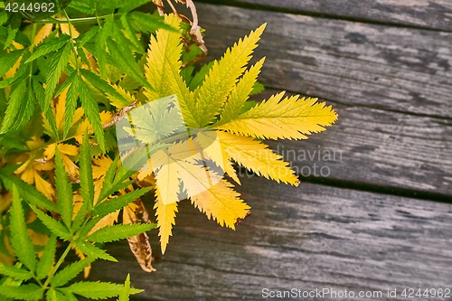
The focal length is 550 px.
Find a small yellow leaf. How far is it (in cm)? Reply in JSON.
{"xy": [257, 157], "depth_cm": 51.4}
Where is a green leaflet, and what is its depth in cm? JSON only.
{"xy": [21, 234], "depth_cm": 54.7}
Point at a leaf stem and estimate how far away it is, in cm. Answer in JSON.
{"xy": [58, 264], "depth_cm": 55.0}
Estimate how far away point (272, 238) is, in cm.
73.7
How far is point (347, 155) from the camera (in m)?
0.735
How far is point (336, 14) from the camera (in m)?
0.726
